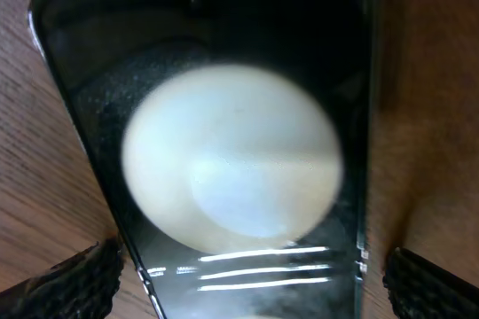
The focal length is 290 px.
The phone located at (117, 44) on the left side of the tool? (yes/no)
yes

Estimate the camera's range to the phone located at (117, 44). No need to be exact.
7 cm

